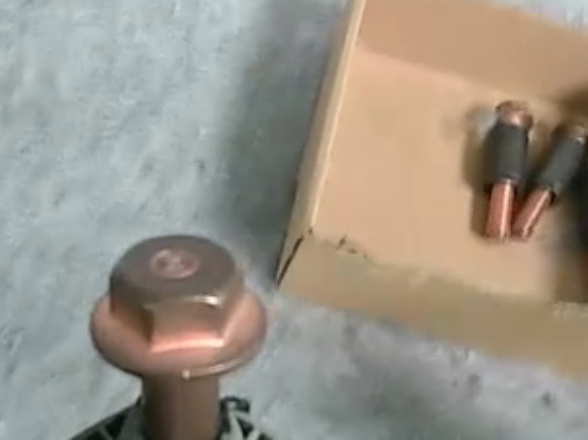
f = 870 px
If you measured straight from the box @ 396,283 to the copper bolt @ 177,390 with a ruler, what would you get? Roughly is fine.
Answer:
Somewhere around 22 cm.
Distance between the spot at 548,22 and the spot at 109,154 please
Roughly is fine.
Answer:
They're about 20 cm apart.
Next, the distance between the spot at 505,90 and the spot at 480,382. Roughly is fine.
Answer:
About 15 cm.
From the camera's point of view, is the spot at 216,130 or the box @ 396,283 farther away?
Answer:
The farther one is the spot at 216,130.
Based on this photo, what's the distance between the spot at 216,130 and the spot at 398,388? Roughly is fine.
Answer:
Best guess: 14 cm.
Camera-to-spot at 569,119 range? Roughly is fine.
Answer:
Depth: 44 cm.
